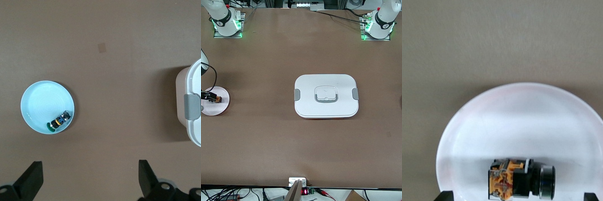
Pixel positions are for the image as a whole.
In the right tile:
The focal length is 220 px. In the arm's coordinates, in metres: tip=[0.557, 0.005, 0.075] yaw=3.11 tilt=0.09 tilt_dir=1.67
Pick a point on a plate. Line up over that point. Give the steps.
Plate: pixel (522, 116)
Spot straight below the gripper: (523, 165)
Offset right in the picture ≈ 0.000 m
Offset up in the picture ≈ 0.046 m
Picture right, in the arm's axes = (cos(yaw), sin(yaw)) = (cos(3.11), sin(3.11)) = (-1.000, 0.032)
Picture up, in the arm's axes = (-sin(yaw), cos(yaw)) = (-0.032, -1.000)
Move = offset right * picture right + offset up * picture up = 0.000 * (-1.000, 0.032) + 0.046 * (-0.032, -1.000) = (-0.001, -0.046) m
Target = tip + move = (0.557, 0.005) + (-0.001, -0.046) = (0.556, -0.041) m
Distance to move = sqrt((-0.001)^2 + (-0.046)^2) = 0.046 m
Already lined up (within 0.02 m)? 0.046 >= 0.02, so no
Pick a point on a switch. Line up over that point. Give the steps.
Switch: pixel (519, 180)
Spot straight below the gripper: (523, 165)
Offset right in the picture ≈ -0.004 m
Offset up in the picture ≈ -0.011 m
Picture right, in the arm's axes = (cos(yaw), sin(yaw)) = (cos(3.11), sin(3.11)) = (-1.000, 0.032)
Picture up, in the arm's axes = (-sin(yaw), cos(yaw)) = (-0.032, -1.000)
Move = offset right * picture right + offset up * picture up = -0.004 * (-1.000, 0.032) + (-0.011) * (-0.032, -1.000) = (0.004, 0.011) m
Target = tip + move = (0.557, 0.005) + (0.004, 0.011) = (0.561, 0.016) m
Distance to move = sqrt(0.004^2 + 0.011^2) = 0.012 m
Already lined up (within 0.02 m)? 0.012 < 0.02, so yes
